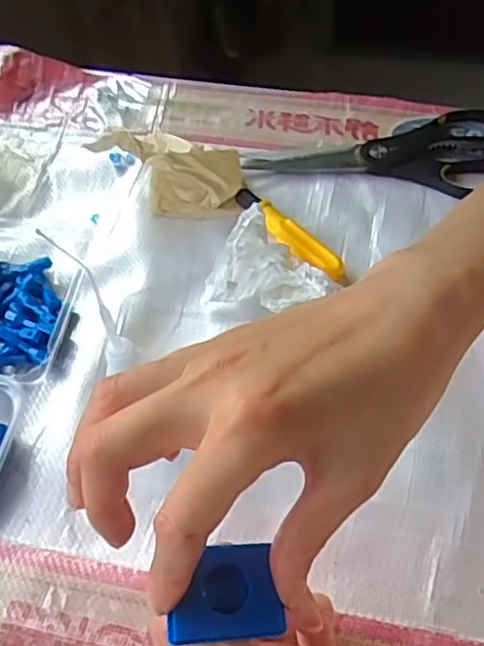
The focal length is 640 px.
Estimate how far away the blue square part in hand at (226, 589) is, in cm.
24.3
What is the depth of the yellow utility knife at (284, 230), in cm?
45.1
